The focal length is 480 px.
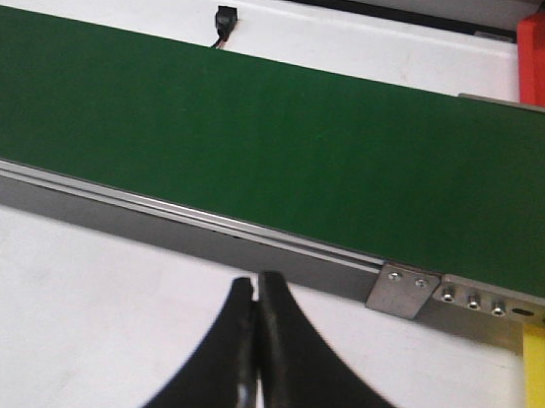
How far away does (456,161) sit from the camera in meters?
0.32

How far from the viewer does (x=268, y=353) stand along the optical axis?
0.09m

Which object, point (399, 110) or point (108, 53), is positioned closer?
point (399, 110)

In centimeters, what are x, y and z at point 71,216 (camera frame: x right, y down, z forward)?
(-15.1, 0.9, 36.1)

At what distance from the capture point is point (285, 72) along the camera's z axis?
14.35 inches

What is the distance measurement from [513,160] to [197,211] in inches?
8.29

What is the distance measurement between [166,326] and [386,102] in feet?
0.73

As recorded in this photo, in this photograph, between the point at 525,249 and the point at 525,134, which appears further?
the point at 525,134

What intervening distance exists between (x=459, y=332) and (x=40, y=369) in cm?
27.9

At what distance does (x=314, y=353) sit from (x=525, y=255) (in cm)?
25.1

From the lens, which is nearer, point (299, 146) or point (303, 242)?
point (303, 242)

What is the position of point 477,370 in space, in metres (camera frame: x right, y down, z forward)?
(0.132, 0.107, 0.324)

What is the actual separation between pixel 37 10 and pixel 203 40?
0.19 metres

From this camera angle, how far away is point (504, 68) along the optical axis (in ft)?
1.54

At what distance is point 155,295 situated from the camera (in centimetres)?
34.7

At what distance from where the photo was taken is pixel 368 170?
0.32 m

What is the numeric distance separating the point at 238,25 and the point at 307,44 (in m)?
0.08

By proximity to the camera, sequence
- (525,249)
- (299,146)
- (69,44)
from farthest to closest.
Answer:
(69,44) > (299,146) > (525,249)

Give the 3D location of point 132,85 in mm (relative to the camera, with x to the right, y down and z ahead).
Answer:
(-105, -89, 356)

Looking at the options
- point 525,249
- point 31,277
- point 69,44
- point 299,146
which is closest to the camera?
point 525,249

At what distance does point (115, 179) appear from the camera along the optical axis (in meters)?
0.31

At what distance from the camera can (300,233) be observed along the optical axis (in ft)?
0.96

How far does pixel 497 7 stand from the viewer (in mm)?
466
